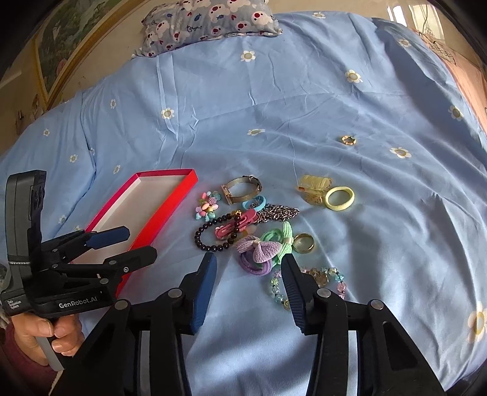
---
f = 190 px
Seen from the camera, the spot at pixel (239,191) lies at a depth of 298 mm.
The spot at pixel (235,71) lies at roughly 469 mm from the camera.
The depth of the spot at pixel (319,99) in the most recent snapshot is 406 mm.
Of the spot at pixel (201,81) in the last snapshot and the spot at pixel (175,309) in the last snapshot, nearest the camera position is the spot at pixel (175,309) in the last snapshot.
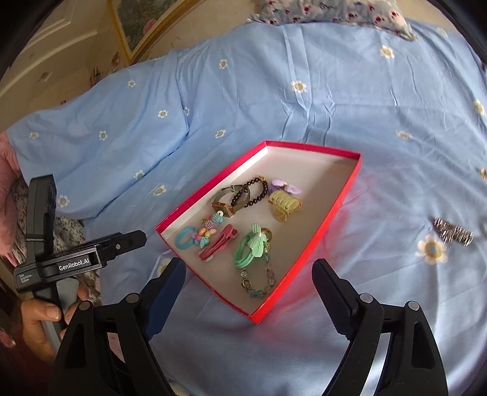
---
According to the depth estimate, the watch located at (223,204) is 266 mm from the camera.
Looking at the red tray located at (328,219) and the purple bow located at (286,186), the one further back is the purple bow.
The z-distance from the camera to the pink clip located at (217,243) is 229 mm.
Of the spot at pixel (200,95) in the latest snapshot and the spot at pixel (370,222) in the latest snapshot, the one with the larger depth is the spot at pixel (200,95) in the latest snapshot.
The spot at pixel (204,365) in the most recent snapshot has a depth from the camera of 118 mm.
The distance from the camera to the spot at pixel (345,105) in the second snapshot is 406 mm.
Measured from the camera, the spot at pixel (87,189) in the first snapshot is 642 mm away.
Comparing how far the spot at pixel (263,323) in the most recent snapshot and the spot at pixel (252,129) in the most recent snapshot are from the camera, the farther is the spot at pixel (252,129) in the most recent snapshot.
